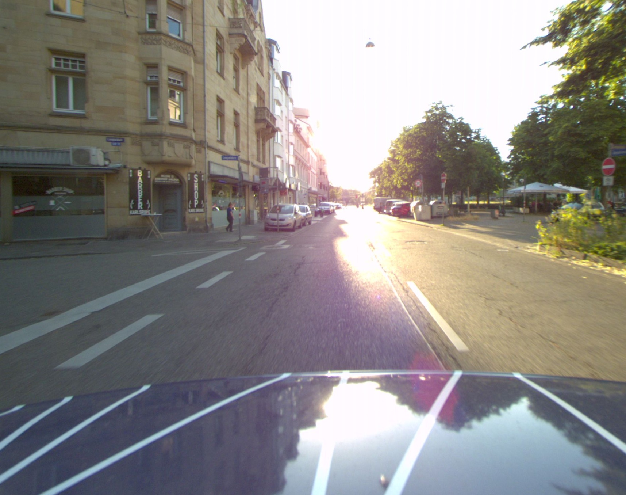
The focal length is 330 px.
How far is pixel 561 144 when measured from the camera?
80.3 feet

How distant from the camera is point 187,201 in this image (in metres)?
16.8

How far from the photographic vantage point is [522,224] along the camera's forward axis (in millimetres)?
20607

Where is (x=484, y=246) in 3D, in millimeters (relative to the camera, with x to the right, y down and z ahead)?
(6149, -44, 11360)

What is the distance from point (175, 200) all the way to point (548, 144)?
32.8m

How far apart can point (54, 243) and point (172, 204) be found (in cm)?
475

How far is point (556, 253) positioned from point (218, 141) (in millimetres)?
16873

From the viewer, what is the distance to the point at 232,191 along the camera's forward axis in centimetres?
2140

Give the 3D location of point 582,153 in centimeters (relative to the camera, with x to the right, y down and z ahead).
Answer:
(2047, -699, 2253)

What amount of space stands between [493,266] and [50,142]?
1647 centimetres

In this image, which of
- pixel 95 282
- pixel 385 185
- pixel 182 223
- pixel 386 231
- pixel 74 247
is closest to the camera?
pixel 95 282

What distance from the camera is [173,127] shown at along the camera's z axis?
1503 centimetres

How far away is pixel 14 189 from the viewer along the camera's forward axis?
14.0 meters

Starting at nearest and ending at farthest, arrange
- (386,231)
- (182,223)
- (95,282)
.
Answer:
(95,282) < (182,223) < (386,231)

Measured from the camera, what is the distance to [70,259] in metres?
12.2

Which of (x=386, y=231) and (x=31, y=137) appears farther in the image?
(x=386, y=231)

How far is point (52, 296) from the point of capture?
23.5ft

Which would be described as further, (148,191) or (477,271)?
(148,191)

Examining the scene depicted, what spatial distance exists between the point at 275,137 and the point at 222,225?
13092 mm

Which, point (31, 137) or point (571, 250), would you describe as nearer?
point (571, 250)

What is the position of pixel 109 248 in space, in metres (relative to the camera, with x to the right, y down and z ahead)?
(-7.76, -0.07, 13.89)

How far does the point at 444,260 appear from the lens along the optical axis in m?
9.07

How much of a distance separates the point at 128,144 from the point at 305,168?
41.8 metres
